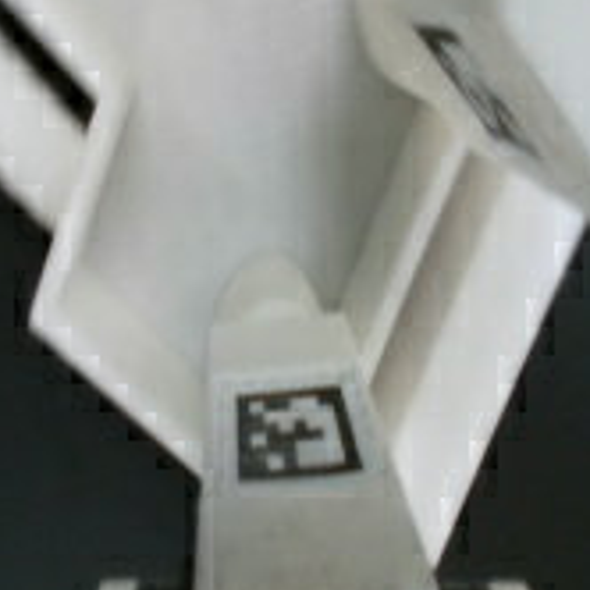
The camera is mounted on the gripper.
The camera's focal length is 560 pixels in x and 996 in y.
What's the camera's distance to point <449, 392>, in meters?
Roughly 0.136 m.

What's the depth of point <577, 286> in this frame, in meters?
Roughly 0.169 m.

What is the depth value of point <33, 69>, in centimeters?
Roughly 13.9 cm.

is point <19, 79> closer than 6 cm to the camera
No.

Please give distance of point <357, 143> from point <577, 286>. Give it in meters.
Roughly 0.072 m.

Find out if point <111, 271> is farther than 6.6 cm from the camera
Yes.

